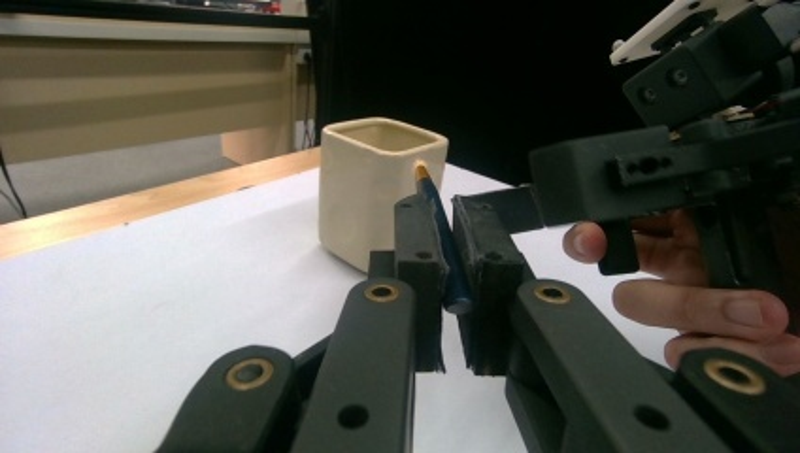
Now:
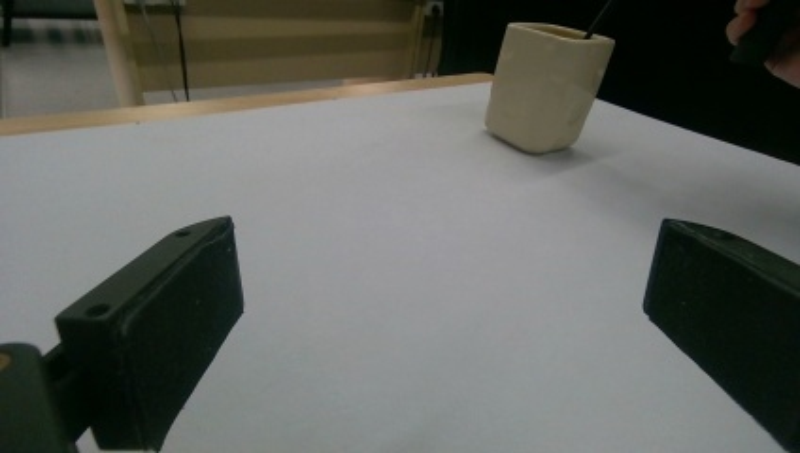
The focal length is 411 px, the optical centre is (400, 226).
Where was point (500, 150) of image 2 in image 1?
[338, 275]
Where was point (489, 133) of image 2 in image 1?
[325, 249]
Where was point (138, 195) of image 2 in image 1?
out of view
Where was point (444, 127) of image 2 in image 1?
[271, 247]
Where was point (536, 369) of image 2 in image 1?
out of view
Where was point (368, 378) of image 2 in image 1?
out of view
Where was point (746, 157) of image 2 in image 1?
hidden
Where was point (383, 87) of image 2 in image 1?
[215, 181]
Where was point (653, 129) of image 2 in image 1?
hidden
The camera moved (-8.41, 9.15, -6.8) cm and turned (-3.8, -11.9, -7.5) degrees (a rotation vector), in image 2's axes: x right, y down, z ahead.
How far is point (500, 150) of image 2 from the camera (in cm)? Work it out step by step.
Same point in image 1: (338, 275)
Lens distortion: small
With the camera's turn undone = (338, 275) rotated by (3.8, 11.9, 7.5) degrees = (420, 244)
Shift in y = 244 - 150 = 94 px
Pixels from centre = 244 - 226 = 18 px
Depth = (focal length * move down - pixels from centre * move ahead) / shift = (411 * 9.15 - 18 * (-6.8)) / 94 = (3760.65 - (-122.4)) / 94 = 3883.05 / 94 = 41.3 cm
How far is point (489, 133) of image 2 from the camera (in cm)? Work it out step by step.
Same point in image 1: (325, 249)
Lens distortion: small
With the camera's turn undone = (325, 249) rotated by (3.8, 11.9, 7.5) degrees = (410, 217)
Shift in y = 217 - 133 = 84 px
Pixels from centre = 217 - 226 = -9 px
Depth = (focal length * move down - pixels from centre * move ahead) / shift = (411 * 9.15 - (-9) * (-6.8)) / 84 = (3760.65 - 61.2) / 84 = 3699.45 / 84 = 44.0 cm
